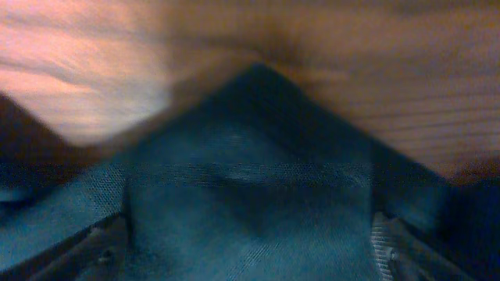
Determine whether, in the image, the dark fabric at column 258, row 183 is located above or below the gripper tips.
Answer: In the image, the dark fabric at column 258, row 183 is above the gripper tips.
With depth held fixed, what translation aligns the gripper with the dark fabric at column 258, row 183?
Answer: Getting the TCP in line with the dark fabric at column 258, row 183 takes 0.4 centimeters to the right and 1.6 centimeters up.
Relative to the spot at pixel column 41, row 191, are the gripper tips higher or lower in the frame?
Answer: The gripper tips are lower in the frame.
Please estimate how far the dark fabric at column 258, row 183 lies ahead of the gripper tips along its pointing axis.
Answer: The remaining forward travel before the fingers are even with the dark fabric at column 258, row 183 is 0.8 centimeters.
